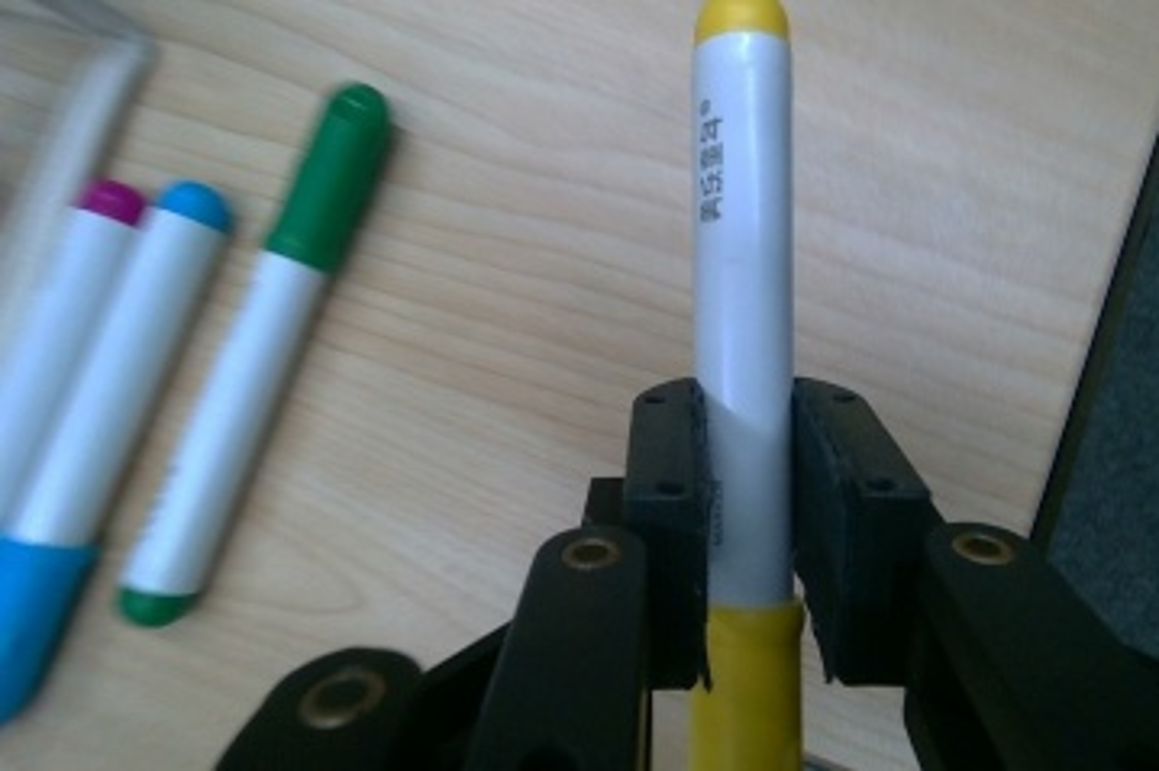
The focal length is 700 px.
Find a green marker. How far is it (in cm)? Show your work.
Pixel: (256, 353)
Endpoints: (145, 623), (372, 92)
Size in the image = √((372 - 145)² + (623 - 92)²) = 577 px
Physical size ≈ 13.3 cm
Depth = focal length · physical size / size in the image = 700 · 13.3 / 577 = 16.1 cm
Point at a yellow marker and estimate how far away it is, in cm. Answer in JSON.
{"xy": [740, 243], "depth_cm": 9.9}
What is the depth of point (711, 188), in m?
0.102
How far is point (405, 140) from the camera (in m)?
0.181
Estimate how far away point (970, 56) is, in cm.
18.0
